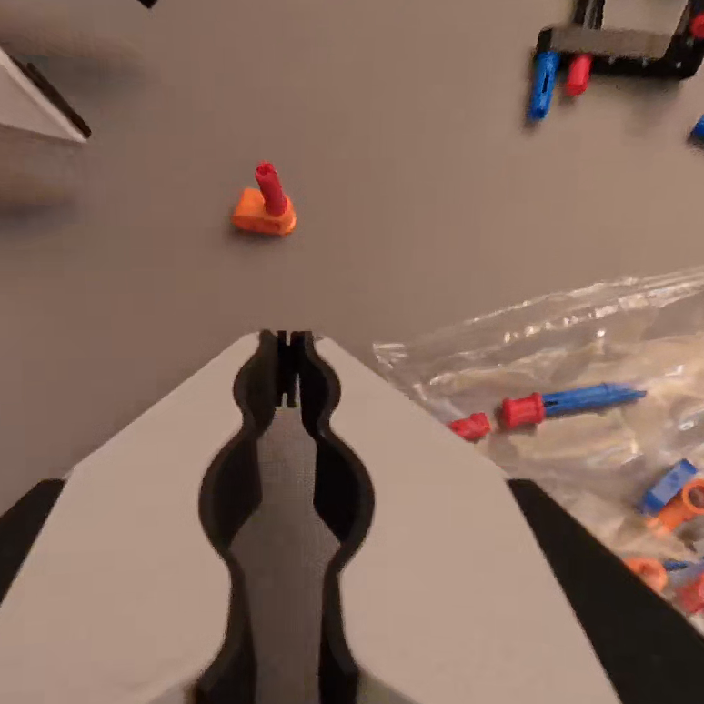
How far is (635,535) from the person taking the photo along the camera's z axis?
16.4 centimetres

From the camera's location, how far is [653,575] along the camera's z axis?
0.159m

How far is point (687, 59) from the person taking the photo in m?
0.194

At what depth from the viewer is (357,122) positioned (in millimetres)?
205

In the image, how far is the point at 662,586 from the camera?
15.6 centimetres

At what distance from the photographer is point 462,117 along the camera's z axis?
0.668ft

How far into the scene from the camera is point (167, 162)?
8.01 inches
